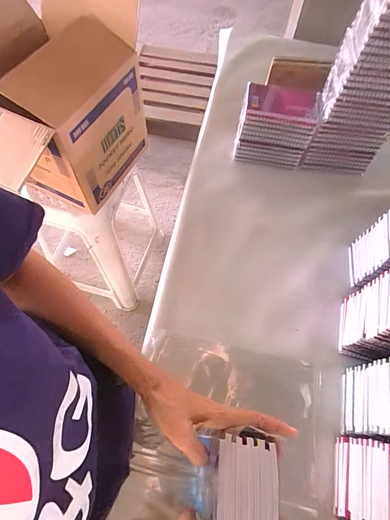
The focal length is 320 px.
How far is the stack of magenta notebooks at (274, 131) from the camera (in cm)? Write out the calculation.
Endpoints: (282, 87), (269, 166)
Real span ~ 16.0 cm
Span in the image = sqrt((282 - 269)**2 + (166 - 87)**2) = 80 px
Depth = focal length * real span / span in the image = 320 * 16.0 / 80 = 64.0 cm
